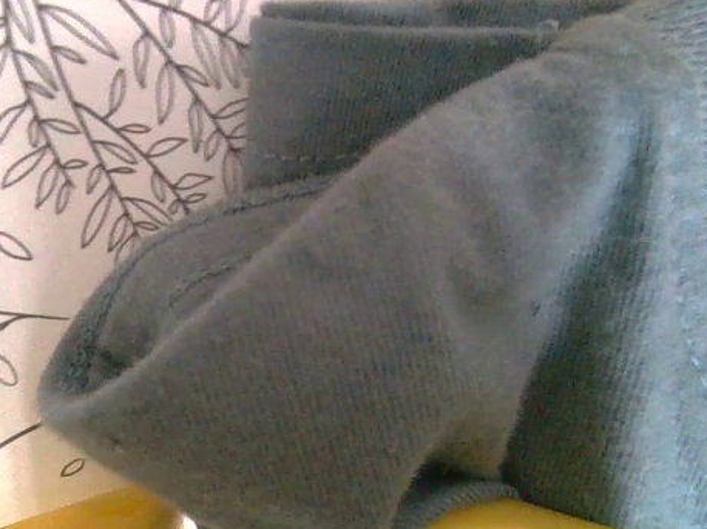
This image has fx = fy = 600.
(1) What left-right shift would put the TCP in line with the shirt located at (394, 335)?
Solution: right 0.5 in
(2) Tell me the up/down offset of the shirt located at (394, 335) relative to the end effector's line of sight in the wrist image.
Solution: up 1.3 in
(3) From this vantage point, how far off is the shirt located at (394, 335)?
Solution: about 3.0 in
